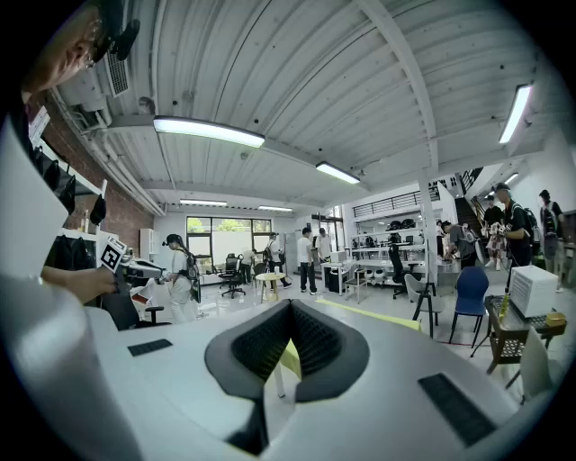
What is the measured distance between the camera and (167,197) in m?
3.829

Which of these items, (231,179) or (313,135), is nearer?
(313,135)

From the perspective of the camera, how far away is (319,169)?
2.496m

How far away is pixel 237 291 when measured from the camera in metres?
4.189

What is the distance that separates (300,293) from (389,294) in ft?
8.254

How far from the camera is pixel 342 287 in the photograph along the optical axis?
368.2cm

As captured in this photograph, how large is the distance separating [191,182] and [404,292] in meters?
6.486

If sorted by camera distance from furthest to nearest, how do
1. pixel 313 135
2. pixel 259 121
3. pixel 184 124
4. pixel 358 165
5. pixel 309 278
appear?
pixel 309 278 > pixel 358 165 > pixel 313 135 > pixel 259 121 > pixel 184 124

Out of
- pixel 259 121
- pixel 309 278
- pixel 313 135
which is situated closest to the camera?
pixel 259 121

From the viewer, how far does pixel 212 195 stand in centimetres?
415.7

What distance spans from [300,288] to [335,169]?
12.469 feet

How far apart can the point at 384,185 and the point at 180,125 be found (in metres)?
5.277

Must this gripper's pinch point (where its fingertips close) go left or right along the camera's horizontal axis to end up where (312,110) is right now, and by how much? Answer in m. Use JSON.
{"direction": "right", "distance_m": 0.340}

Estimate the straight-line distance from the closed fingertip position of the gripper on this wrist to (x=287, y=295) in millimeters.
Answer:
4268

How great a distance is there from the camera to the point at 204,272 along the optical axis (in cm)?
533.8

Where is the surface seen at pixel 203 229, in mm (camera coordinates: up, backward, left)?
(174, -5549, 3841)

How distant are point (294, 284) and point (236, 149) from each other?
472.0 cm

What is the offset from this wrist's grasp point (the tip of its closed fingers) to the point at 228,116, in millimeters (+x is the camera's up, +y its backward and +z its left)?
(1780, -1460, 905)

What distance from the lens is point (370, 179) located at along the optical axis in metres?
3.824

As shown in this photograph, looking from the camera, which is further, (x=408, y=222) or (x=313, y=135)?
(x=408, y=222)

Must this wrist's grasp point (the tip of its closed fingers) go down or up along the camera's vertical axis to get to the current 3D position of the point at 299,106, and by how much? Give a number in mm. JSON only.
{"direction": "up", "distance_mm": 1830}

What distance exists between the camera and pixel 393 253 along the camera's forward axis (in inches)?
115.25

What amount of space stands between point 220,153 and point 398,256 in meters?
4.733

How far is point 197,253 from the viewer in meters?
5.313

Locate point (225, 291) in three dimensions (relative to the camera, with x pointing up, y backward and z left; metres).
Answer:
(-2.113, -4.490, 2.330)

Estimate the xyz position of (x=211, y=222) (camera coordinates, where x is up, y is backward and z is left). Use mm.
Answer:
(465, -5756, 3547)

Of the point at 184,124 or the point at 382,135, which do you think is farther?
the point at 382,135
